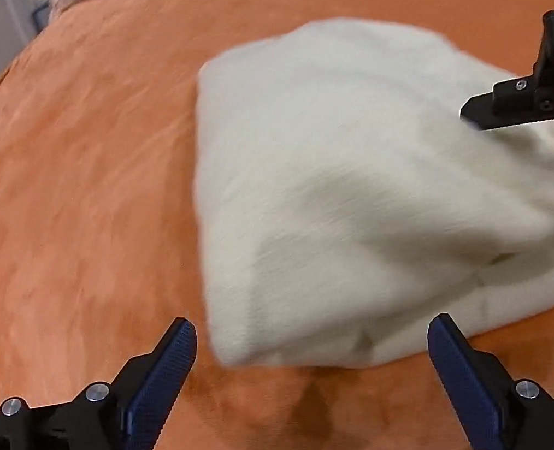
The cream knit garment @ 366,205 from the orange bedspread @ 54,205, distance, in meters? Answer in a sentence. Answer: Taking depth into account, the cream knit garment @ 366,205 and the orange bedspread @ 54,205 are 0.26 m apart.
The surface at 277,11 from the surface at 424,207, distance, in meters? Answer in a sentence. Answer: Taking depth into account, the surface at 277,11 and the surface at 424,207 are 0.44 m apart.
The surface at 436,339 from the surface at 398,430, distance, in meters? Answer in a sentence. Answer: Taking depth into account, the surface at 436,339 and the surface at 398,430 are 0.07 m apart.
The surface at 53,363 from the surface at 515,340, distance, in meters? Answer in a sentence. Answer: Taking depth into account, the surface at 53,363 and the surface at 515,340 are 0.28 m apart.
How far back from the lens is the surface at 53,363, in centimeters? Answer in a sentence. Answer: The surface at 53,363 lies at roughly 17 cm from the camera.
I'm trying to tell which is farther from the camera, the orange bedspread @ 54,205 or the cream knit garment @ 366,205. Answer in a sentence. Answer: Given the orange bedspread @ 54,205 and the cream knit garment @ 366,205, the farther one from the lens is the orange bedspread.
